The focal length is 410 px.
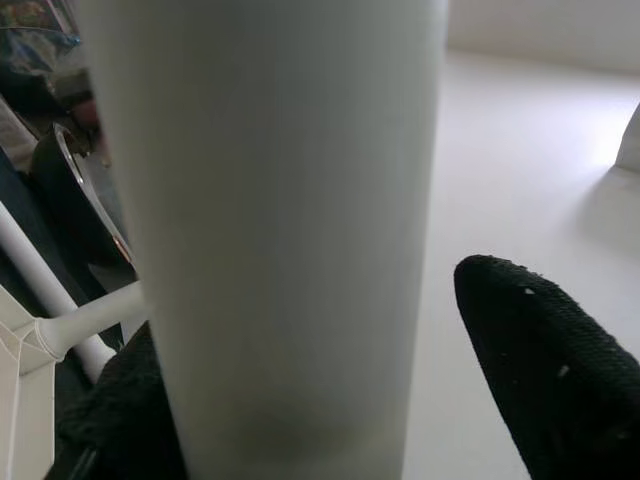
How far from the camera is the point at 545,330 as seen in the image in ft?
0.221

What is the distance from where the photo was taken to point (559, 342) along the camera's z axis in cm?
6.5

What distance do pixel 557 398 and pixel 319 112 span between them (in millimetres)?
58

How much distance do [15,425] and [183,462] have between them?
0.420 metres

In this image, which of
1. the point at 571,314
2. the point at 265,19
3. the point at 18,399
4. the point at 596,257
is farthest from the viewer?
the point at 596,257

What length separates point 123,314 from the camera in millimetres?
501

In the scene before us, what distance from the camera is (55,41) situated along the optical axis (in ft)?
2.927

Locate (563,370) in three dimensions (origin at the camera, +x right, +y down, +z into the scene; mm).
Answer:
(38, 21, 63)

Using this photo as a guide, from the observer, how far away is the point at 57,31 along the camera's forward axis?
0.888 meters

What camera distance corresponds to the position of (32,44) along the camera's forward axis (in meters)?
0.871

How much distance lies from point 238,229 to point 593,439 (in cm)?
5.9

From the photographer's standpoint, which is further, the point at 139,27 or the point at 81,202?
the point at 81,202

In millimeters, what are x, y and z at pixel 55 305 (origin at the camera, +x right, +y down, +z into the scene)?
(-386, 97, 593)

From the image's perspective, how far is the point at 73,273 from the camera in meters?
0.794

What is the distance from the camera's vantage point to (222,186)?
0.046 meters

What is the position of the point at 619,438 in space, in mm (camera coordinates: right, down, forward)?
(41, 27, 55)

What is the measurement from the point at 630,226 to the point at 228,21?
39.78 inches

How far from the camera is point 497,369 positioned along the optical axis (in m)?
0.079

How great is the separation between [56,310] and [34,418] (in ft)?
0.798

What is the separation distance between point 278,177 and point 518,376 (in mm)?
58

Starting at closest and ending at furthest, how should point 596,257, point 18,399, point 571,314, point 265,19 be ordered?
point 265,19 < point 571,314 < point 18,399 < point 596,257

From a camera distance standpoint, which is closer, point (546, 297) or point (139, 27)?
point (139, 27)

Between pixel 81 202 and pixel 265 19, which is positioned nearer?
pixel 265 19
